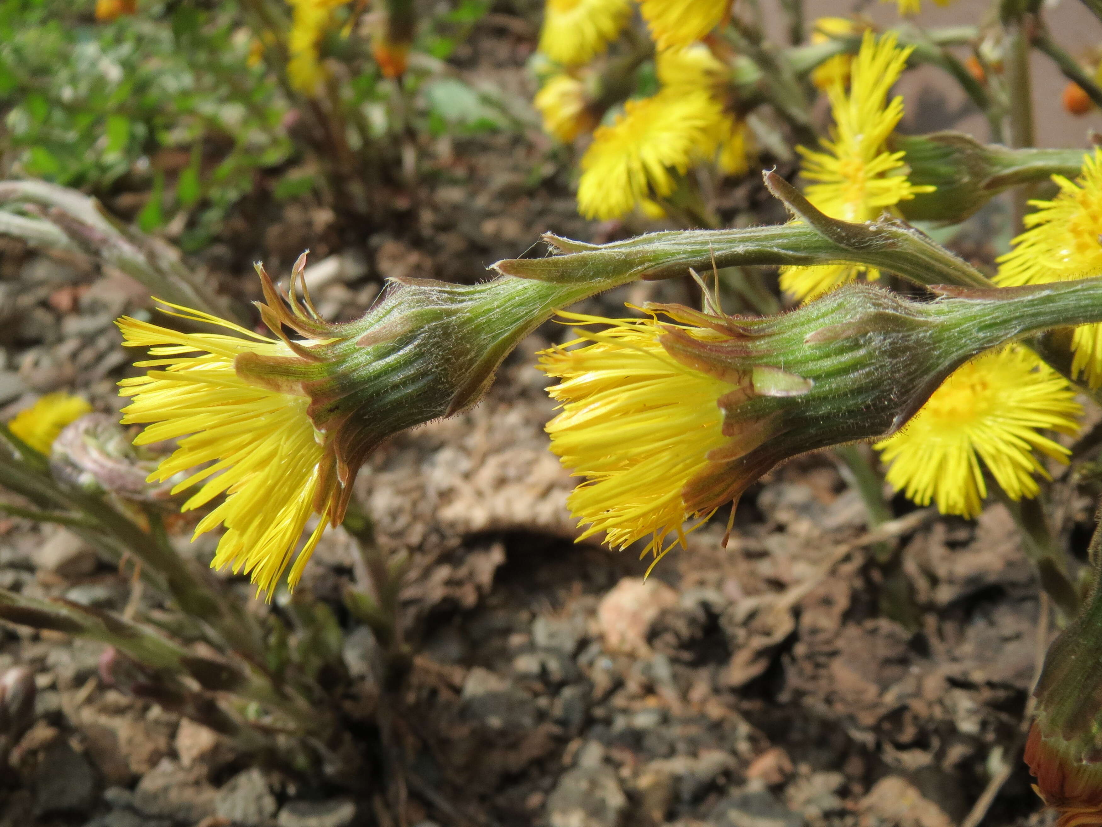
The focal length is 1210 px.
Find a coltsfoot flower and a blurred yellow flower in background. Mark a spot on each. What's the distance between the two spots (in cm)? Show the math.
Coltsfoot flower: at (759, 395), depth ~ 8.0 cm
Blurred yellow flower in background: at (857, 158), depth ~ 10.7 cm
Offset across the image ~ 2.5 cm
Depth offset = 10.7 - 8.0 = 2.7 cm
Distance = sqrt(offset across the image**2 + depth offset**2) = sqrt(2.5**2 + 2.7**2) = 3.7 cm
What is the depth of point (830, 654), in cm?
13.4
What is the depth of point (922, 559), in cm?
13.9
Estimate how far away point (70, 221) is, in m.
0.121
